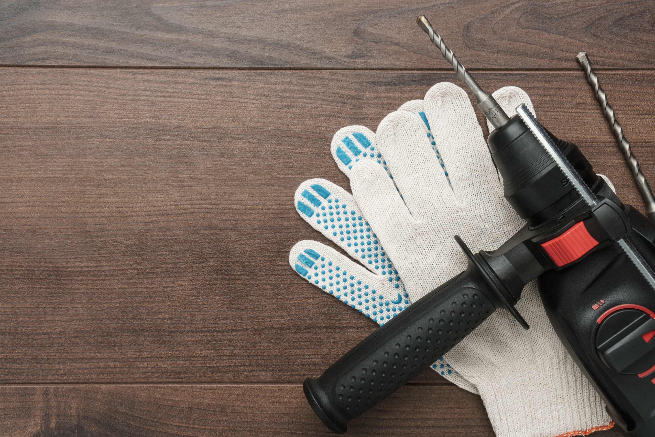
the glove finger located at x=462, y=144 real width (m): 0.03
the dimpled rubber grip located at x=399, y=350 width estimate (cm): 3
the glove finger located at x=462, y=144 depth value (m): 0.33
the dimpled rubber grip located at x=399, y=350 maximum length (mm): 122
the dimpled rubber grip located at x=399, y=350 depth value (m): 0.28
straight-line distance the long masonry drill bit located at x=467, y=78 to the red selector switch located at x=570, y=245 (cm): 11
